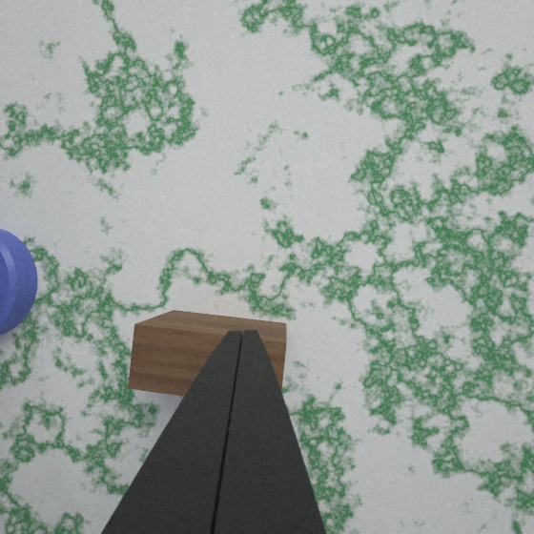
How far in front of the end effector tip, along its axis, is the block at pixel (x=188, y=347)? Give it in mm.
The along-axis distance from the fingertips to the block at pixel (x=188, y=347) works out to 32 mm.

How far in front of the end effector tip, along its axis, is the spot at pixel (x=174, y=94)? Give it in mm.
The along-axis distance from the fingertips to the spot at pixel (x=174, y=94) works out to 147 mm.

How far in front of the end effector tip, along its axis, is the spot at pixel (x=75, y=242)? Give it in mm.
The along-axis distance from the fingertips to the spot at pixel (x=75, y=242) works out to 114 mm.

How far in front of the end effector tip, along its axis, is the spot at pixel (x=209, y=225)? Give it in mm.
The along-axis distance from the fingertips to the spot at pixel (x=209, y=225) works out to 110 mm.

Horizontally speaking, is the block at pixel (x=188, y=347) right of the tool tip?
no

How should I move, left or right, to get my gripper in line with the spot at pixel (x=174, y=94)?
For alignment with the spot at pixel (x=174, y=94), the direction of travel is left.

